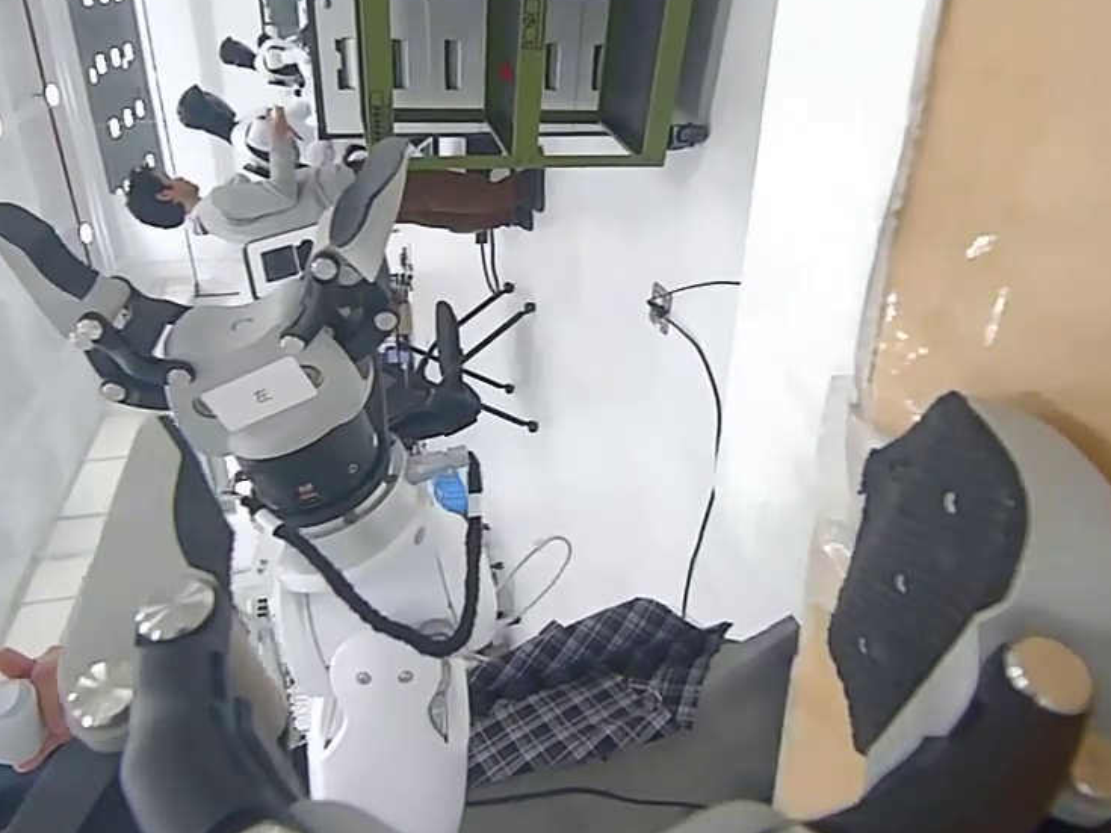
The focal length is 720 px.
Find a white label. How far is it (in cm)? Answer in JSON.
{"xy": [277, 387], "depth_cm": 27.6}
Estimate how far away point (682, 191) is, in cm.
177.3
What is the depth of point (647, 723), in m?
0.703
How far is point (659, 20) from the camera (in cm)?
142.5
